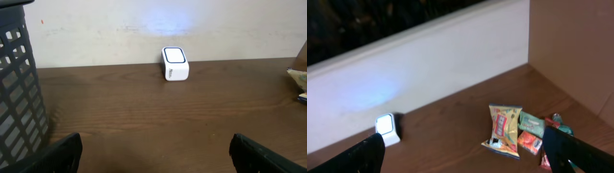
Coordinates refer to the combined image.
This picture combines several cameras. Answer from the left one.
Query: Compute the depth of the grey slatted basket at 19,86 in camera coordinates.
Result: 22.2 cm
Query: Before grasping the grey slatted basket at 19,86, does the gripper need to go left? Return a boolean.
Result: true
